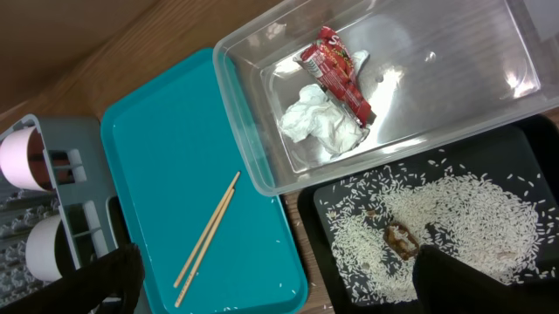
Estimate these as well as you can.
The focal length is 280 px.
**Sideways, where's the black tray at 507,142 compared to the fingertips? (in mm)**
About 247 millimeters right, I think.

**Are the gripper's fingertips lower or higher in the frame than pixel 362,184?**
In the frame, the gripper's fingertips appear lower than pixel 362,184.

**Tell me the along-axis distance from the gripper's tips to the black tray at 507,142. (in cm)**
Approximately 21.0 centimeters.

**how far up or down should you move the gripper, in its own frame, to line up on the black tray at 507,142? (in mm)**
It's 41 millimeters down in the gripper's frame.

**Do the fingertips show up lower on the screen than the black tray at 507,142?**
Yes.

